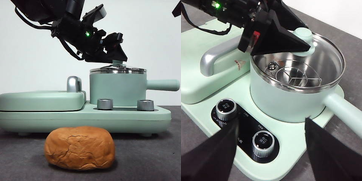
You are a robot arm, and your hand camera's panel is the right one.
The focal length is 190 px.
finger-to-mint-green small steamer at pixel (289,92) gap:
15cm
